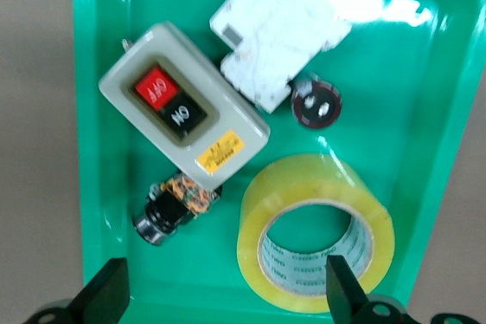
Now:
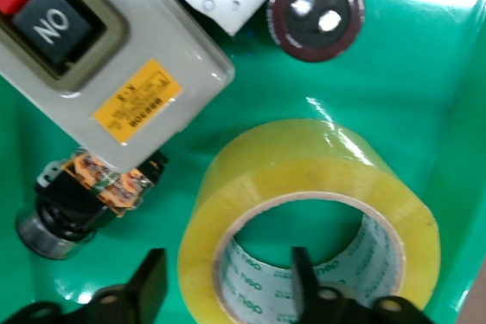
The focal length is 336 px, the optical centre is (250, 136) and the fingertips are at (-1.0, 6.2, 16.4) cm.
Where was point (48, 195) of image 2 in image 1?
[156, 205]
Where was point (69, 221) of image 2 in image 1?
[166, 220]
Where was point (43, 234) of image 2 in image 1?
[151, 228]
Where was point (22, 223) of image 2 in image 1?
[137, 221]
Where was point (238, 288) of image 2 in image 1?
[271, 263]
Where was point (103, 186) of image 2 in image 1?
[188, 198]
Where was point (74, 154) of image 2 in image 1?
[172, 180]
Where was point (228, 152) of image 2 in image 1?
[264, 176]
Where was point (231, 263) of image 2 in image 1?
[265, 248]
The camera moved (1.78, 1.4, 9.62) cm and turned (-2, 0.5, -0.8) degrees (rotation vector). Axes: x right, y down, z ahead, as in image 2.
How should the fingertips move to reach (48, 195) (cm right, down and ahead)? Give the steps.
Match in image 1: (156, 205)
Lens distortion: small
With the camera's turn undone = (156, 205) rotated by (2, -0.5, 0.8) degrees = (153, 192)
Parallax in x = 153 - 48 = 105 px
Pixels from centre = 153 - 250 = -97 px
Depth = (focal length × move right - pixels from centre × move ahead) / parallax = (336 × 1.78 - (-97) × 9.62) / 105 = (598.08 - (-933.14)) / 105 = 1531.22 / 105 = 14.6 cm
Right of the camera = (x - centre x) × depth / focal length = (48 - 250) × 14.6 / 336 = -8.8 cm
Down from the camera = (y - centre y) × depth / focal length = (195 - 136) × 14.6 / 336 = 2.6 cm
From the fingertips = (right, down, depth) - fingertips = (-8.8, 2.6, 14.6) - (-1.0, 6.2, 16.4) = (-7.8, -3.6, -1.8) cm
Between the fingers? no
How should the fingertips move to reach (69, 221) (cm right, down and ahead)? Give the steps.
Match in image 1: (166, 220)
Lens distortion: small
With the camera's turn undone = (166, 220) rotated by (2, -0.5, 0.8) degrees = (162, 207)
Parallax in x = 162 - 69 = 93 px
Pixels from centre = 162 - 250 = -88 px
Depth = (focal length × move right - pixels from centre × move ahead) / parallax = (336 × 1.78 - (-88) × 9.62) / 93 = (598.08 - (-846.56)) / 93 = 1444.64 / 93 = 15.5 cm
Right of the camera = (x - centre x) × depth / focal length = (69 - 250) × 15.5 / 336 = -8.3 cm
Down from the camera = (y - centre y) × depth / focal length = (221 - 136) × 15.5 / 336 = 3.9 cm
From the fingertips = (right, down, depth) - fingertips = (-8.3, 3.9, 15.5) - (-1.0, 6.2, 16.4) = (-7.3, -2.3, -0.9) cm
Between the fingers? no
